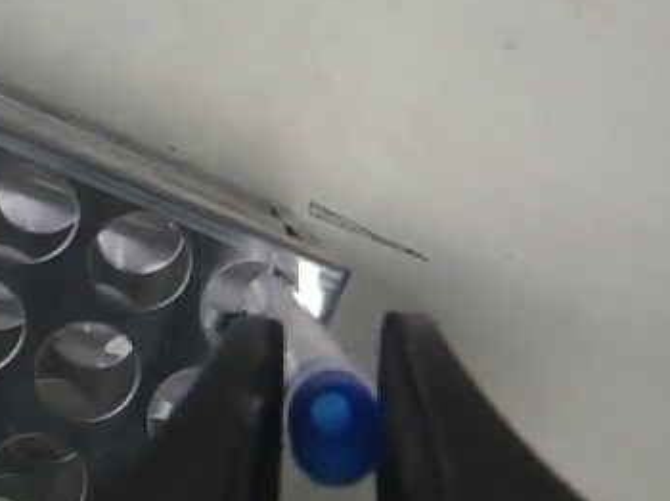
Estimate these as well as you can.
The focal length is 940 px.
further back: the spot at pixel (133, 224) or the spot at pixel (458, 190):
The spot at pixel (458, 190)
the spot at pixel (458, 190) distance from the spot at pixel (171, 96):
9.6 cm
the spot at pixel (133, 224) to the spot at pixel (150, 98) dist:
8.6 cm
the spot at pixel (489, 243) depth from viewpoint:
31.0 cm
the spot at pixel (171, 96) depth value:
28.4 cm
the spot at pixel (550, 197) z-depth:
31.1 cm
